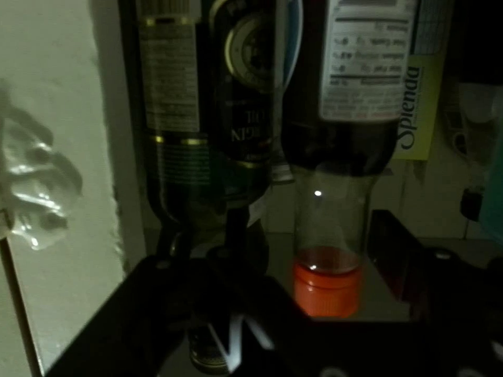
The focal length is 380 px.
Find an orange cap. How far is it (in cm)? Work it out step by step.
Pixel: (327, 294)
Opposite edges: (294, 288), (359, 294)
Size in the image = √((359 − 294)² + (294 − 288)²) = 65 px
Actual size ≈ 3.0 cm
Distance from the camera = focal length × actual size ÷ size in the image = 380 × 3.0 ÷ 65 = 17.5 cm
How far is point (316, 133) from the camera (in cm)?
14.8
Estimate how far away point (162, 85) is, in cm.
16.6
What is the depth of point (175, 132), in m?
0.172
